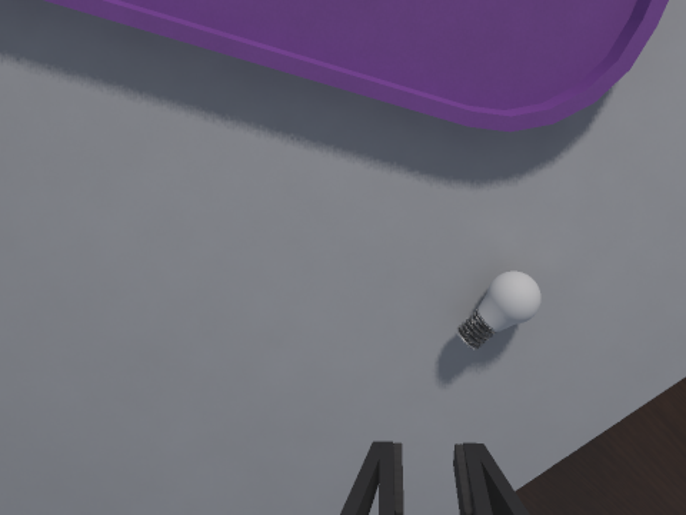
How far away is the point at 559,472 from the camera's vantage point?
1.475 metres

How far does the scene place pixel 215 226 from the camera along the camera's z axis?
0.230 metres

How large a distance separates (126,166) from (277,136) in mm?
57

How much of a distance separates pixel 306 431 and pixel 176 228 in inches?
4.18

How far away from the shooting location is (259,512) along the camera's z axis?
0.949ft

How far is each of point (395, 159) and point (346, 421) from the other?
0.390ft

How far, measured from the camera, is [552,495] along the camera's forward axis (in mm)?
1507

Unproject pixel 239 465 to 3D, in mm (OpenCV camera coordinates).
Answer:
(-47, 95, 278)

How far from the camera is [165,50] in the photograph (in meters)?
0.205

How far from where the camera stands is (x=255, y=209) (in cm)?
22.6

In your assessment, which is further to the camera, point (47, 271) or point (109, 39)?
point (47, 271)

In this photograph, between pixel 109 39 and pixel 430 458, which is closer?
pixel 109 39

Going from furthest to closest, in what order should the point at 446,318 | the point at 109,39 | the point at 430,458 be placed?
the point at 430,458 > the point at 446,318 > the point at 109,39

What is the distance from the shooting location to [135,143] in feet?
0.716

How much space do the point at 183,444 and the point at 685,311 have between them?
0.724 ft

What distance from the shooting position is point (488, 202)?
0.722 ft

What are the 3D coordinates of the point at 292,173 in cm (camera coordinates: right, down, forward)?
(-1.8, -3.0, 22.0)
